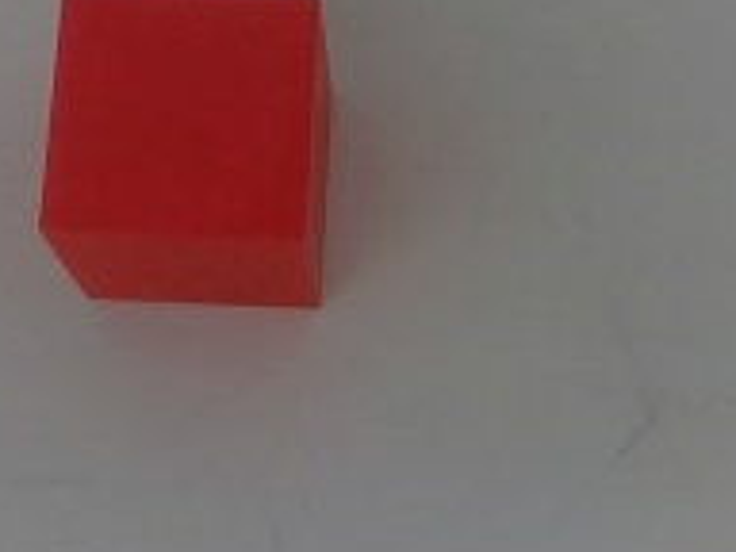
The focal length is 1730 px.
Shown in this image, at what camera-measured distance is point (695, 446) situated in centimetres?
35.8

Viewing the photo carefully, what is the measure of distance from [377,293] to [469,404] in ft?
0.102

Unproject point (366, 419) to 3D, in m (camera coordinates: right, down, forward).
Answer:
(0.000, 0.030, 0.361)

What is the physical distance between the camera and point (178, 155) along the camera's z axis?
32.3 cm

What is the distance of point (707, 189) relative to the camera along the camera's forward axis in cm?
37.5

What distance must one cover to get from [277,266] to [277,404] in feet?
0.126

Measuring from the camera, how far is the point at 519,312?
367 millimetres

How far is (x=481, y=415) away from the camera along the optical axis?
0.361 m

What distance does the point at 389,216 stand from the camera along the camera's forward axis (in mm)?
375

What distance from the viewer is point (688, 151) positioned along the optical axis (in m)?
0.378

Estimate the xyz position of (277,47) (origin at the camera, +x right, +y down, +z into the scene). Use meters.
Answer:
(-0.017, -0.043, 0.328)

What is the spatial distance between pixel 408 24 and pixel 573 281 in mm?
70

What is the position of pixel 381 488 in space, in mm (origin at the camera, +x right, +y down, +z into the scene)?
(3, 44, 357)

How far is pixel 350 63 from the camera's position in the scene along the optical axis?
1.266 feet

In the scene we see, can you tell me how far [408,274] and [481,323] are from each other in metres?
0.019

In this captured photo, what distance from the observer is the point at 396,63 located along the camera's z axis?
38.6 cm
